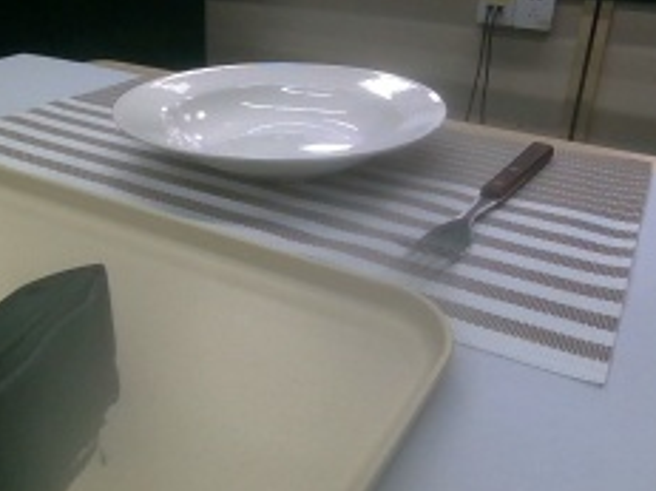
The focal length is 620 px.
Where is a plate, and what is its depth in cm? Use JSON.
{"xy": [276, 120], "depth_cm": 45.6}
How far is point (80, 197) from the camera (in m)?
0.318
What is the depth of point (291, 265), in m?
0.269
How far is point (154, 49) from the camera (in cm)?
128.5
